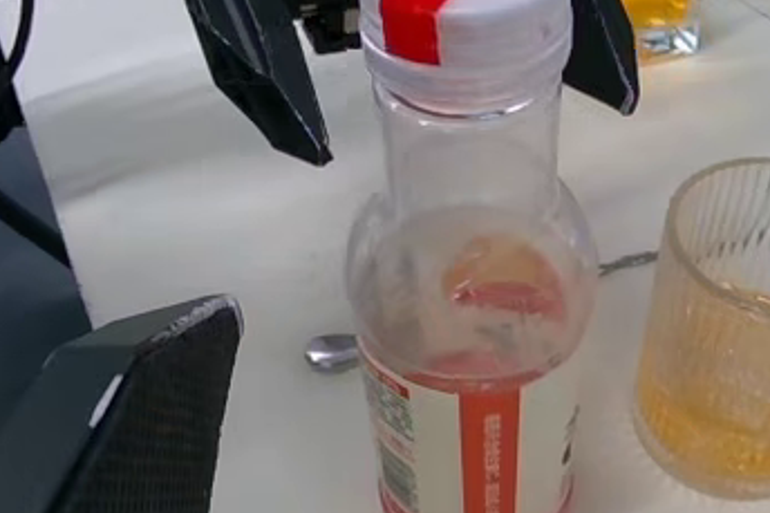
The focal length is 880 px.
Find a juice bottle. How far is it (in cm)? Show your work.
Pixel: (471, 265)
Edge pixels: (350, 249), (592, 249)
Span in the image = 592 - 350 = 242 px
Physical span ≈ 5.5 cm
Depth = focal length × physical span / span in the image = 880 × 5.5 / 242 = 20.0 cm
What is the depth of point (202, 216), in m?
0.39
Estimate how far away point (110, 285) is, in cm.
36.2
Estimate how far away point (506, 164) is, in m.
0.17
